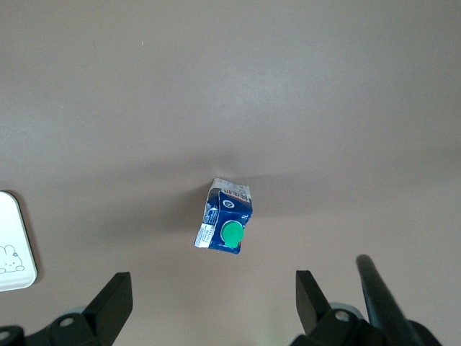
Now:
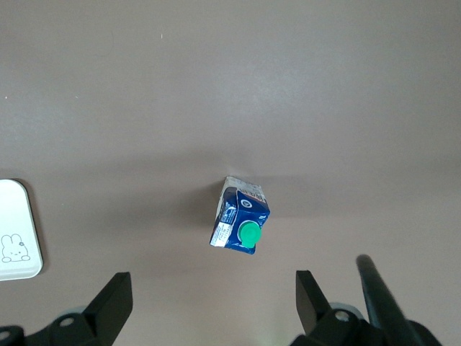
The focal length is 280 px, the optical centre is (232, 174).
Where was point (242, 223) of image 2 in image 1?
[224, 223]
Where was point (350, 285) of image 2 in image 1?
[344, 280]
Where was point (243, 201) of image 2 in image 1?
[225, 202]
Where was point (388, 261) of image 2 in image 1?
[381, 255]
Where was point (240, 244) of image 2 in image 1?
[223, 244]
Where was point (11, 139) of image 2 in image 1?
[0, 151]
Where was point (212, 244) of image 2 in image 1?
[196, 245]
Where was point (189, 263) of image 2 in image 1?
[181, 266]
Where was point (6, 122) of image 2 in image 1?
out of view
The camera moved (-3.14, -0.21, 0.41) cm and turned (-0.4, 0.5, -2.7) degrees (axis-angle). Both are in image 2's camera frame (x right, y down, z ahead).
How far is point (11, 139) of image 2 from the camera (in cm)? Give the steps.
Same point in image 1: (0, 151)
Lens distortion: small
With the camera's turn undone = (0, 151) rotated by (0.4, -0.5, 2.7) degrees = (-3, 138)
Parallax in x = -3 - 11 = -14 px
Pixels from centre = -3 - 232 = -235 px
Depth = (focal length × move right - pixels from centre × move ahead) / parallax = (280 × (-3.14) - (-235) × 0.41) / (-14) = (-879.2 - (-96.35)) / (-14) = -782.85 / (-14) = 55.9 cm
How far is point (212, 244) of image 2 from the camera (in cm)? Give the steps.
Same point in image 1: (196, 245)
Lens distortion: small
With the camera's turn undone = (196, 245) rotated by (0.4, -0.5, 2.7) degrees = (190, 241)
Parallax in x = 190 - 212 = -22 px
Pixels from centre = 190 - 232 = -42 px
Depth = (focal length × move right - pixels from centre × move ahead) / parallax = (280 × (-3.14) - (-42) × 0.41) / (-22) = (-879.2 - (-17.22)) / (-22) = -861.98 / (-22) = 39.2 cm
